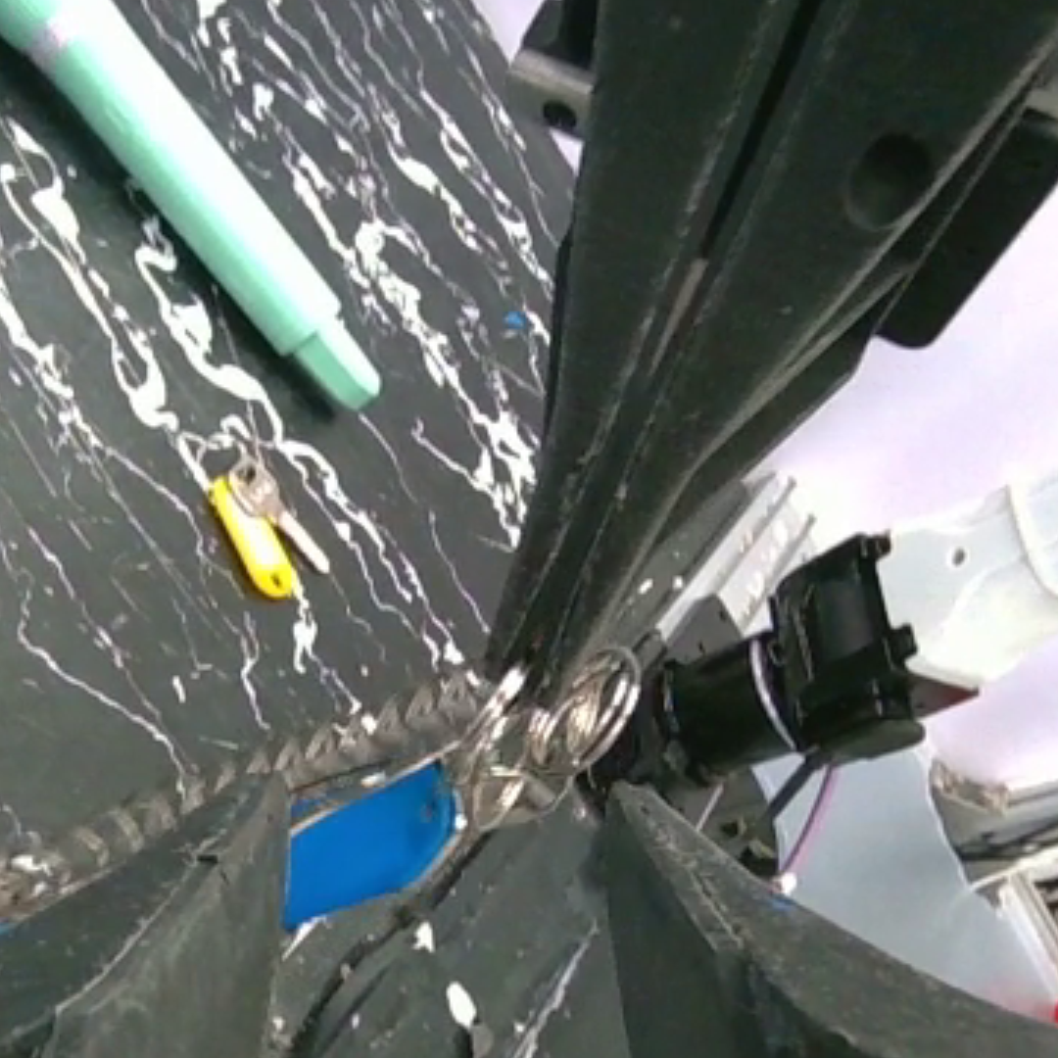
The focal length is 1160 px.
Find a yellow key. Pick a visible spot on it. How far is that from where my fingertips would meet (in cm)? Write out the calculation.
Where the fingertips would meet: at (442, 808), depth ≈ 14.9 cm
Yellow key: at (260, 548), depth ≈ 42.2 cm
Forward = object depth - fingertip depth = 42.2 - 14.9 = 27.3 cm
Right of the fingertips ≈ -7.0 cm
Down from the fingertips ≈ -6.2 cm
Distance = sqrt(forward^2 + right^2 + down^2) = sqrt(27.3^2 + (-7.0)^2 + (-6.2)^2) = 28.9 cm
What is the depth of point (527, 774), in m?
0.166
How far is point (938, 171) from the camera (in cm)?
11.8
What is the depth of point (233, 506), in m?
0.420
